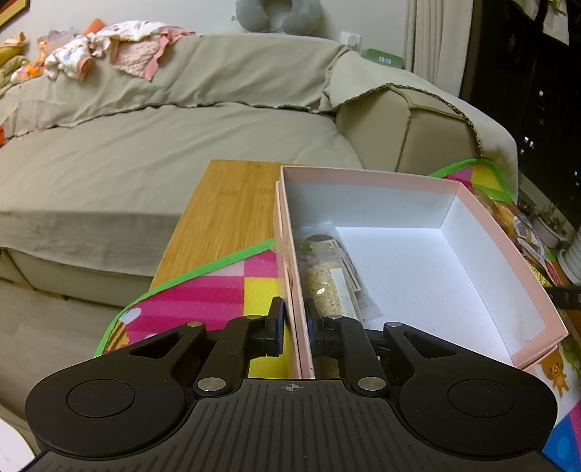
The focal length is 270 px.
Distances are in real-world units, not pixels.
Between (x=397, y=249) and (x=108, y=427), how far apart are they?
0.255m

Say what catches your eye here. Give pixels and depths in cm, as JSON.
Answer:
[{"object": "pink box", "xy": [497, 238], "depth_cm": 18.8}]

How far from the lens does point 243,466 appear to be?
0.035 m

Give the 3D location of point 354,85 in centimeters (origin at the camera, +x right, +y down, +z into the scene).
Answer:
(15.0, -36.3, 55.9)

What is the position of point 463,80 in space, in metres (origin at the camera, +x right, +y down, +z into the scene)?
(0.512, -0.471, 0.587)

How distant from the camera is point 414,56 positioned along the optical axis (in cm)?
74.4

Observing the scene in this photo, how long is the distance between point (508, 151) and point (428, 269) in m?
0.353

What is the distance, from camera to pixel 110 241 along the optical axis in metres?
0.464

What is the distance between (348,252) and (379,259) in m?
0.029

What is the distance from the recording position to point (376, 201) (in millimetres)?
243

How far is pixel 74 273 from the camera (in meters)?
0.527

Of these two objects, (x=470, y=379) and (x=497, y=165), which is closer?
(x=470, y=379)

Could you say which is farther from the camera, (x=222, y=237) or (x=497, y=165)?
(x=497, y=165)

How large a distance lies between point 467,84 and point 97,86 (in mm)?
1312

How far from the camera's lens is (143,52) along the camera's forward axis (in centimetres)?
69.5

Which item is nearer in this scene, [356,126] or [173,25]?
[356,126]

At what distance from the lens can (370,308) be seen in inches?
7.82

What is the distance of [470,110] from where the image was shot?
0.370 metres
